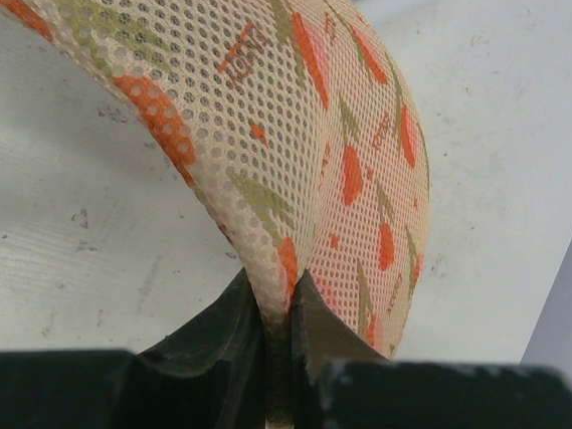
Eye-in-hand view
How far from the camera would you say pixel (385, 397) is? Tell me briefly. Estimated at 3.1 centimetres.
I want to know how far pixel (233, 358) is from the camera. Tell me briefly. Maybe 7.5 centimetres.
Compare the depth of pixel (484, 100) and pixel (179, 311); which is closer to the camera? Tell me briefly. The closer one is pixel (179, 311).
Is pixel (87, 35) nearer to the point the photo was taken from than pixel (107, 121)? Yes.
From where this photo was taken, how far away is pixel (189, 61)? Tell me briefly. Estimated at 9.6 centimetres.
